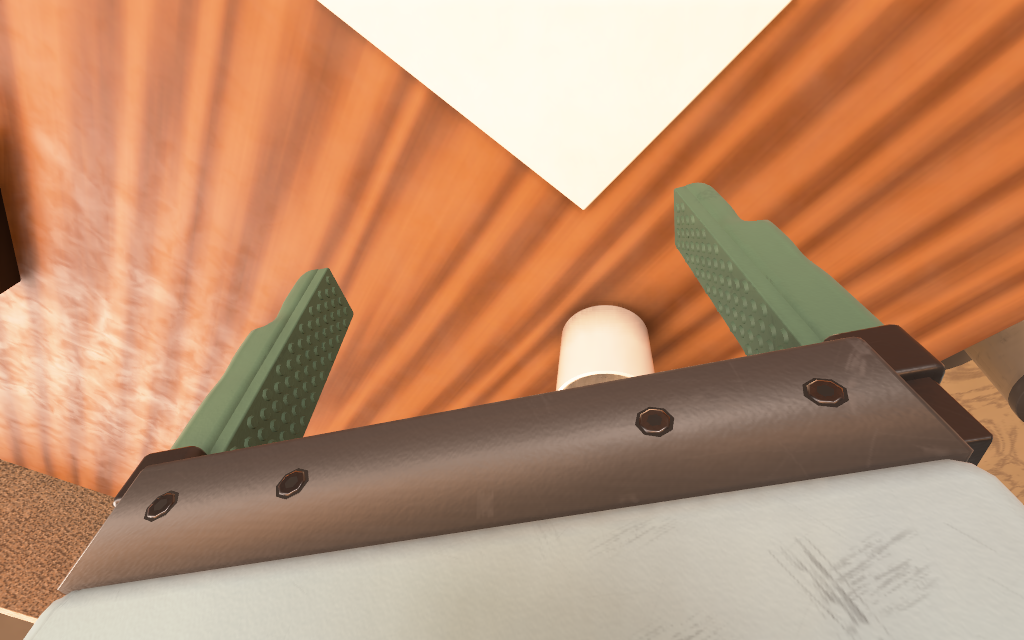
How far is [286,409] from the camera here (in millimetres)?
116

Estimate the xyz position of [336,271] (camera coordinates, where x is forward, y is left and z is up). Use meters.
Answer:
(0.463, 0.176, 0.049)

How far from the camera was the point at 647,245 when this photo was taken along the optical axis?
0.398 meters

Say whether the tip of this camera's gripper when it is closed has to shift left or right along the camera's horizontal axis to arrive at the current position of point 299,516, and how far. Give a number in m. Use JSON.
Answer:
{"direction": "left", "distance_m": 0.024}

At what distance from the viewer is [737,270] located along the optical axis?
102mm

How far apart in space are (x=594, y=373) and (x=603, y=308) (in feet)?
0.271

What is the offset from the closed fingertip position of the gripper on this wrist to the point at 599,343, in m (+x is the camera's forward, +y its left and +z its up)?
(0.252, -0.080, -0.041)

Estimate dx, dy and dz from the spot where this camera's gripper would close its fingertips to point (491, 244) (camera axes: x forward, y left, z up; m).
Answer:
(0.267, 0.015, 0.047)

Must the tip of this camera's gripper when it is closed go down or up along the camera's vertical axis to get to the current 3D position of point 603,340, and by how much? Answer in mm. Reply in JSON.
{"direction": "down", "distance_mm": 39}

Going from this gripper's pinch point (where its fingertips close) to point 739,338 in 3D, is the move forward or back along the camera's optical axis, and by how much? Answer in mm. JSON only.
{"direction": "back", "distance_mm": 42}

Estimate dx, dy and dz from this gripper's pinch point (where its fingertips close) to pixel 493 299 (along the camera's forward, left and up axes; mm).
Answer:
(309, 15, -1)

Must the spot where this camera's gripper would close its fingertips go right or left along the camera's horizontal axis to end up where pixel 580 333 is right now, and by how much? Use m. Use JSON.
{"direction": "right", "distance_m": 0.066}

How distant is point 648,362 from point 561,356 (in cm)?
7.8

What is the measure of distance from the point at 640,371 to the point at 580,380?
0.097 metres

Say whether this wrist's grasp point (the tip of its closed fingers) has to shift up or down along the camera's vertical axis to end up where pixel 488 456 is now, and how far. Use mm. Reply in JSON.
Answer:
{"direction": "down", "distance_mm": 39}

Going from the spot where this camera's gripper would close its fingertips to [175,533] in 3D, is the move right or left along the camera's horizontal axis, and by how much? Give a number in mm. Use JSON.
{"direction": "left", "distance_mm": 42}

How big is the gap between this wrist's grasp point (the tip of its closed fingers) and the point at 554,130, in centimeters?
22.5

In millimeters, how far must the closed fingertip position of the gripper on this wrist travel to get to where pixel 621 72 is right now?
227

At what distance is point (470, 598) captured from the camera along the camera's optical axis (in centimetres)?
4.7

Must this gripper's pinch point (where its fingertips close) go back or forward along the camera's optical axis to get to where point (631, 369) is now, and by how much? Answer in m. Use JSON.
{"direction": "forward", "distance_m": 0.230}
